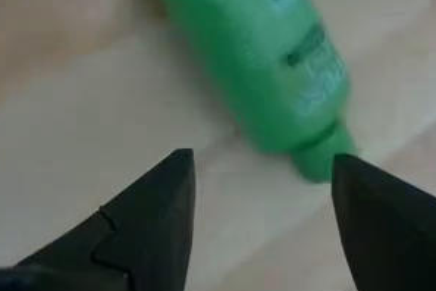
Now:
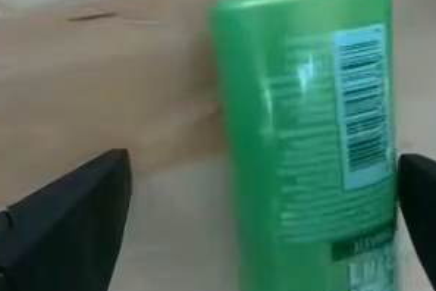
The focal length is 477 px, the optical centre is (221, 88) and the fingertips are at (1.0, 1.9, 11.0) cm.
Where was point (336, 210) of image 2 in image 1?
[279, 32]
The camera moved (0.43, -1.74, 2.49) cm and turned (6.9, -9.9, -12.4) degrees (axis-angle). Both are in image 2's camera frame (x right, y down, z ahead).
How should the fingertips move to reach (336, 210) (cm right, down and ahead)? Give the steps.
In image 1: (279, 32)
Lens distortion: small
Corrected for the turn = (279, 32) rotated by (-6.9, 9.9, 12.4) degrees = (369, 112)
Shift in y = 112 − 210 = -98 px
Pixels from centre = 112 − 88 = 24 px
Depth = (focal length × move down − pixels from centre × move ahead) ÷ shift = (477 × (-1.74) − 24 × 2.49) ÷ (-98) = (-829.98 − 59.76) ÷ (-98) = -889.74 ÷ (-98) = 9.1 cm
Right of the camera = (x − centre x) × depth ÷ focal length = (336 − 221) × 9.1 ÷ 477 = 2.2 cm
Down from the camera = (y − centre y) × depth ÷ focal length = (210 − 88) × 9.1 ÷ 477 = 2.3 cm
From the fingertips = (right, down, depth) − fingertips = (2.2, 2.3, 9.1) − (1.0, 1.9, 11.0) = (1.2, 0.4, -1.9) cm
Between the fingers? yes
